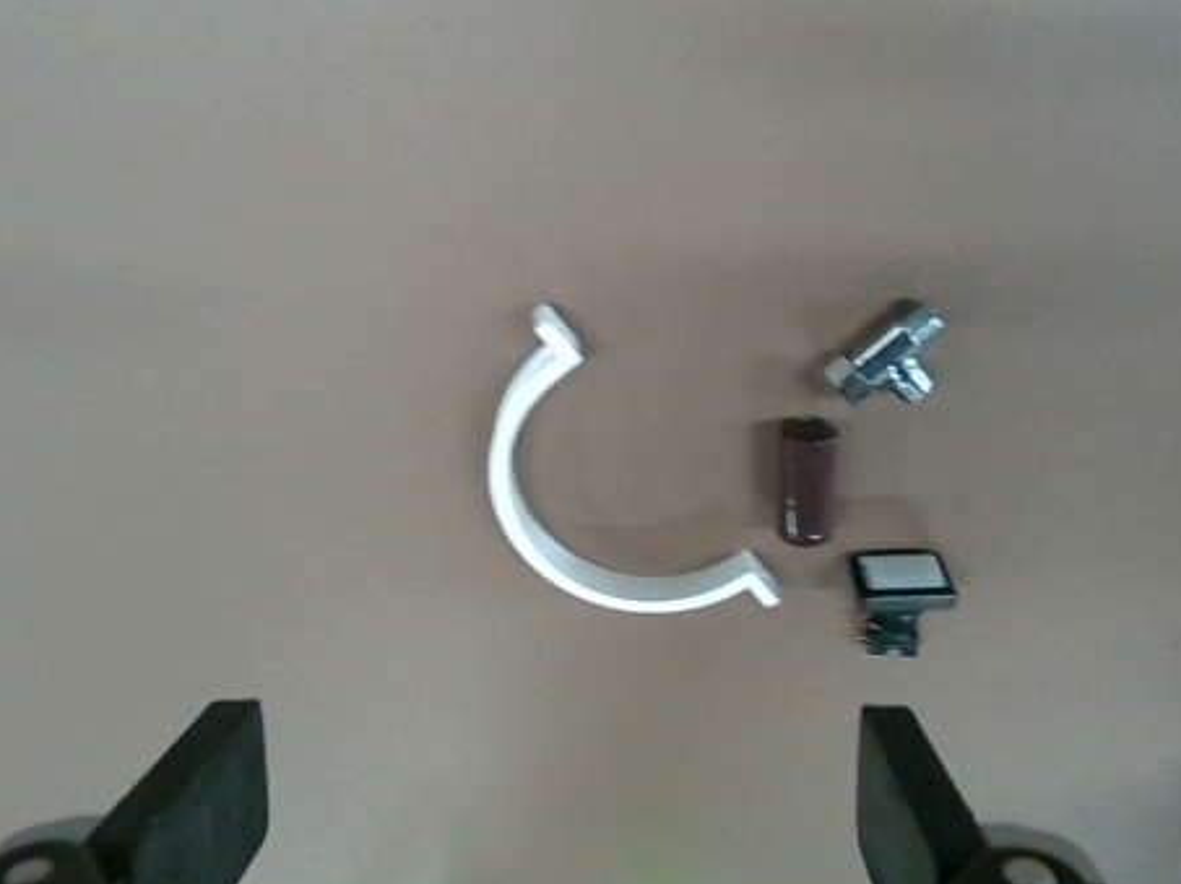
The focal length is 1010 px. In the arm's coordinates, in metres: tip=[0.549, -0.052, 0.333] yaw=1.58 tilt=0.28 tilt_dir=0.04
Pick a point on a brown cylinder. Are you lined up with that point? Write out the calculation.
Brown cylinder: pixel (805, 435)
Where the gripper would land: (594, 255)
Error right in the picture ≈ 0.101 m
Error up in the picture ≈ -0.089 m
Picture right, in the arm's axes = (cos(yaw), sin(yaw)) = (cos(1.58), sin(1.58)) = (-0.009, 1.000)
Picture up, in the arm's axes = (-sin(yaw), cos(yaw)) = (-1.000, -0.009)
Move = error right * picture right + error up * picture up = 0.101 * (-0.009, 1.000) + (-0.089) * (-1.000, -0.009) = (0.088, 0.102) m
Target = tip + move = (0.549, -0.052) + (0.088, 0.102) = (0.637, 0.050) m
Length of the move = sqrt(0.088^2 + 0.102^2) = 0.135 m
Lined up (within 0.02 m)? 0.135 >= 0.02, so no
